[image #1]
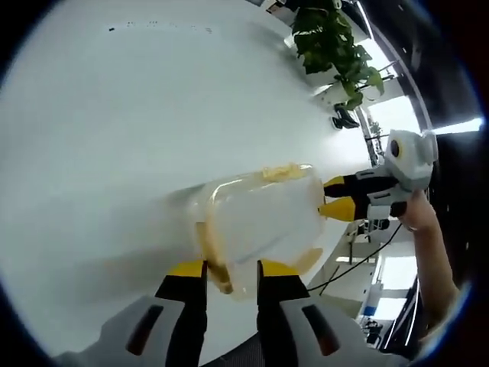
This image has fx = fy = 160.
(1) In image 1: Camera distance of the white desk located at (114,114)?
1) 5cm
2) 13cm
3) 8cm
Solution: 2) 13cm
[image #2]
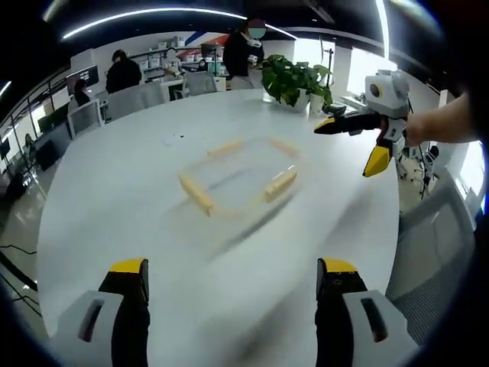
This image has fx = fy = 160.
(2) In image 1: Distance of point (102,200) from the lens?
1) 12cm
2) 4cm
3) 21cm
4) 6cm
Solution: 1) 12cm
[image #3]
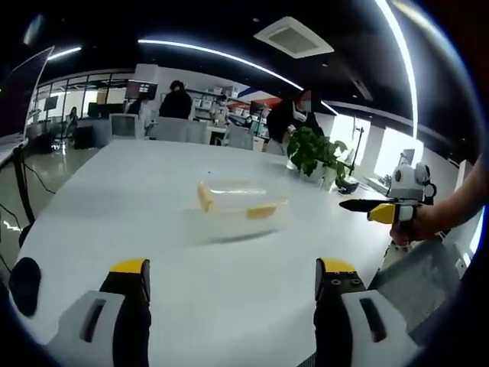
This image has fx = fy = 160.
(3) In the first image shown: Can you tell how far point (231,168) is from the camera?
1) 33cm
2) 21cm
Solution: 2) 21cm
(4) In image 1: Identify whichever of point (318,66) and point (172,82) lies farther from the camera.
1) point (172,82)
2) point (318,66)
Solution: 2) point (318,66)
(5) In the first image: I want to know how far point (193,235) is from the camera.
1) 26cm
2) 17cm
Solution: 2) 17cm
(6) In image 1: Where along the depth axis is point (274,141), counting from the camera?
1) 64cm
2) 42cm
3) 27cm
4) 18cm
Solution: 3) 27cm
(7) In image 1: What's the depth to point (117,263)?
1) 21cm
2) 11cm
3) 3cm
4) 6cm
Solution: 2) 11cm
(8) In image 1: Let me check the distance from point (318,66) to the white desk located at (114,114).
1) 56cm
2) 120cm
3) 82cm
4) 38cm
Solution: 1) 56cm
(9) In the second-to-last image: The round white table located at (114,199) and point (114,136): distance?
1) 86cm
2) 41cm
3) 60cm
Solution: 2) 41cm
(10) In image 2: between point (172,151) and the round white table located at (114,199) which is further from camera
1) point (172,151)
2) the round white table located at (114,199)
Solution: 1) point (172,151)
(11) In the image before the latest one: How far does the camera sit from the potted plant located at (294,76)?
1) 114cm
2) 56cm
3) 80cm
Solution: 2) 56cm
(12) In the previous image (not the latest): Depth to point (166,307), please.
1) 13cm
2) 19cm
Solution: 1) 13cm
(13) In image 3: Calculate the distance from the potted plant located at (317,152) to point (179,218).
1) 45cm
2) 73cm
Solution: 2) 73cm
